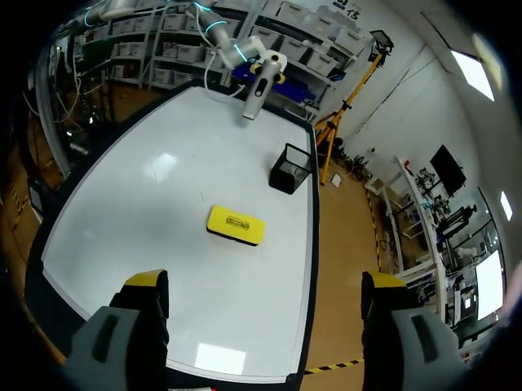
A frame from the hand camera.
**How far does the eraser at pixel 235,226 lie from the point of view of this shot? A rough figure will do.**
The eraser at pixel 235,226 sits about 32 centimeters away.

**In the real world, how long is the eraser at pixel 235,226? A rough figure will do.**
Maybe 11 centimeters.

